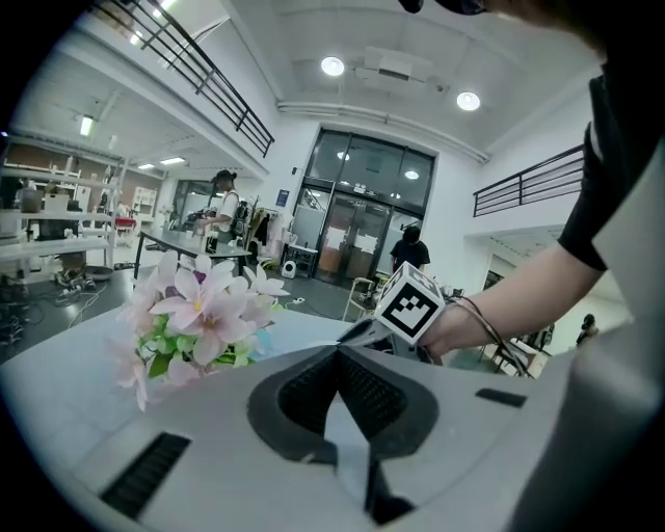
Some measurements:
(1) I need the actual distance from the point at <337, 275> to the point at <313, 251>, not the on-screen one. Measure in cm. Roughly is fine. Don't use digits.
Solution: ninety-three centimetres
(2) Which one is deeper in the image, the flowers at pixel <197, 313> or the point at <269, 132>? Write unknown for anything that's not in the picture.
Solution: the point at <269, 132>
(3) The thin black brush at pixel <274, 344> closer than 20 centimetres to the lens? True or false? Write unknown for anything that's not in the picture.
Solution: unknown
